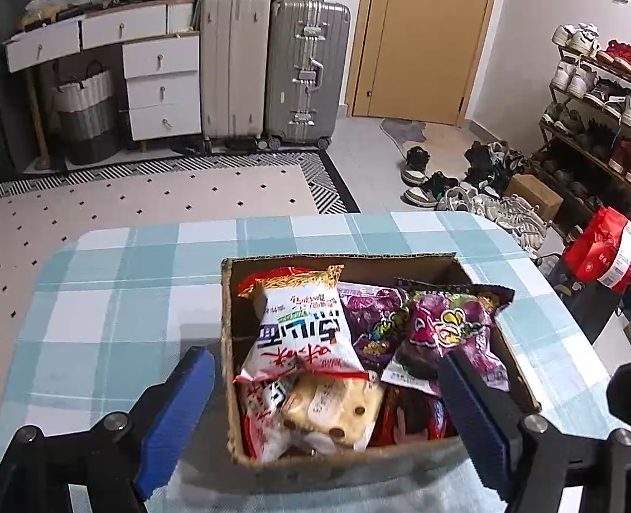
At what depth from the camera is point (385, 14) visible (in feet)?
7.123

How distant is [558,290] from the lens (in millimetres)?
1073

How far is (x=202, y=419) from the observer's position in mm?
303

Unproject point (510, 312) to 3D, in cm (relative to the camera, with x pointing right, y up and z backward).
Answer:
(29.7, -8.5, -46.4)

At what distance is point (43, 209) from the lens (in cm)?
138.1

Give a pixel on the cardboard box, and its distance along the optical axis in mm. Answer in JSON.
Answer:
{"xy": [335, 471], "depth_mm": 211}

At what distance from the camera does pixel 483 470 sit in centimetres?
8.5

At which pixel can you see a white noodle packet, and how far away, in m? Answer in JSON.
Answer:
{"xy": [304, 326], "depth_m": 0.259}

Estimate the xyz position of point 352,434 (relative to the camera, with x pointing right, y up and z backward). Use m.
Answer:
(0.028, -0.134, -0.235)

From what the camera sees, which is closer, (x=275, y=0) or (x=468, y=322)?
(x=468, y=322)

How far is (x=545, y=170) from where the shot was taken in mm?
1884

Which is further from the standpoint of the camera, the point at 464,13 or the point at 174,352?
the point at 464,13

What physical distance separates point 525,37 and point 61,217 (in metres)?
3.565

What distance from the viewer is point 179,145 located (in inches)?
73.97

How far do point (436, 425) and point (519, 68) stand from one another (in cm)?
316.8

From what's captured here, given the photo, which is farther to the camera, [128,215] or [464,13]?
[464,13]

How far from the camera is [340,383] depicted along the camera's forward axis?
259mm

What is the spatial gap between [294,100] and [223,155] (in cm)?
52.2

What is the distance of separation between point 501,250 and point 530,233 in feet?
4.135
